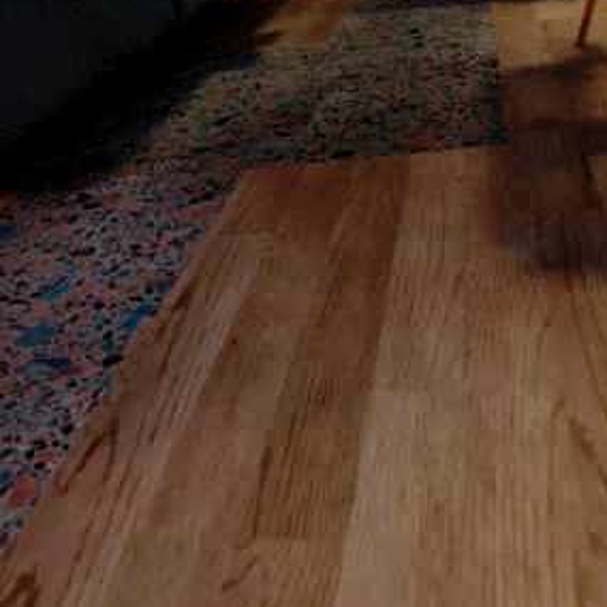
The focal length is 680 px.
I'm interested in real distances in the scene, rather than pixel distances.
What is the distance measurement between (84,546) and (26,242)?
2.54 ft

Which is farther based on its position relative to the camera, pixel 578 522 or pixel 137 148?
pixel 137 148

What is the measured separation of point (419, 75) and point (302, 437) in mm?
1266

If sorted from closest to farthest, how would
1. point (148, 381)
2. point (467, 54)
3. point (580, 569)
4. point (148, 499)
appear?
point (580, 569) < point (148, 499) < point (148, 381) < point (467, 54)

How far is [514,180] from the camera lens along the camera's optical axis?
3.68ft

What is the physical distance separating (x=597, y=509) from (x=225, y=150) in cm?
114

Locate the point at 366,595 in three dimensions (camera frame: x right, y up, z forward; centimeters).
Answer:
(5, -23, 53)

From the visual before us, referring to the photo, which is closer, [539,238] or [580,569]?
[580,569]

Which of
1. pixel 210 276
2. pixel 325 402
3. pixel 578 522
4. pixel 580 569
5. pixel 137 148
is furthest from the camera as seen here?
pixel 137 148

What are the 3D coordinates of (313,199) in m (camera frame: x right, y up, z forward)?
(0.02, 0.17, 1.20)

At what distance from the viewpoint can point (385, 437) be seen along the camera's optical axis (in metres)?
0.67

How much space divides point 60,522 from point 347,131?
1.04 metres

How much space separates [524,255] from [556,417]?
1.07 feet

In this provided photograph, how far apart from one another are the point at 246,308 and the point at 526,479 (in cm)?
46

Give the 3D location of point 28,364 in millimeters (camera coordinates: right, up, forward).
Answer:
(-357, -85, 915)

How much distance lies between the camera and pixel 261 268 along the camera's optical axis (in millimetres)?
1023

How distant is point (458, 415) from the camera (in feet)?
2.23

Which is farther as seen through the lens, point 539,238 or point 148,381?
point 539,238

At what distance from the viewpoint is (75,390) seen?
0.85 meters

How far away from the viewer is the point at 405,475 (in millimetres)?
625

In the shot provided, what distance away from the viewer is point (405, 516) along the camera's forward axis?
58cm

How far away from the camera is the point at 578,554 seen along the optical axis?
20.4 inches

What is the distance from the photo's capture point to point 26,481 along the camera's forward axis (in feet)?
2.36
